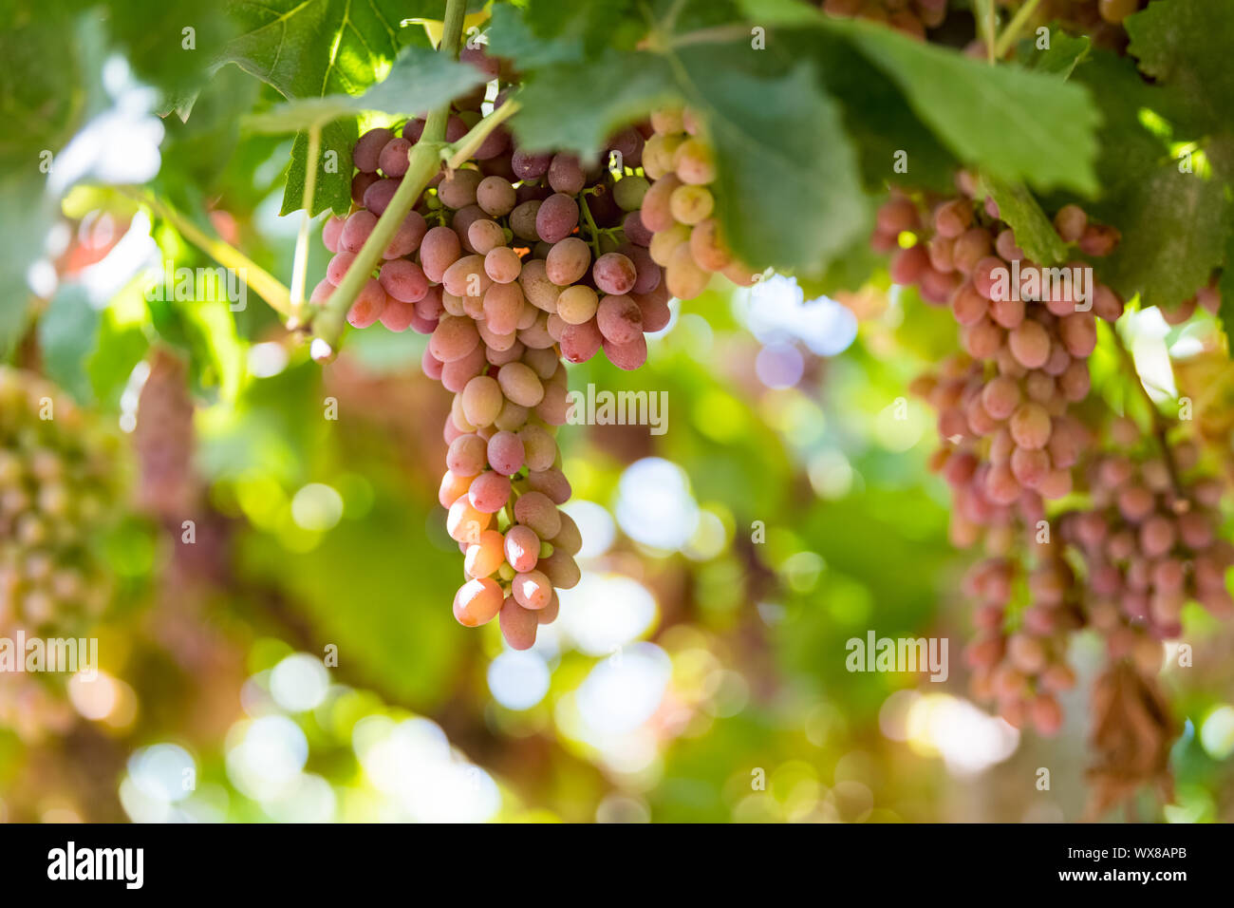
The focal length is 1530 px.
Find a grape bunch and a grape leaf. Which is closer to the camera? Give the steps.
Grape bunch: at (509, 331), depth ≈ 67.3 cm
Grape leaf: at (748, 135), depth ≈ 56.3 cm
Compare the depths: 56.3 < 67.3
Closer: grape leaf
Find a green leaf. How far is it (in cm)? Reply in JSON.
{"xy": [992, 111], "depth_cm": 54.1}
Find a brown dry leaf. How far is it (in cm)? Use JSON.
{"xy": [1128, 739], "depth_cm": 97.2}
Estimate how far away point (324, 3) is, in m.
0.758
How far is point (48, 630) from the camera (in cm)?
121.4
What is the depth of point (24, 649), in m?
1.220
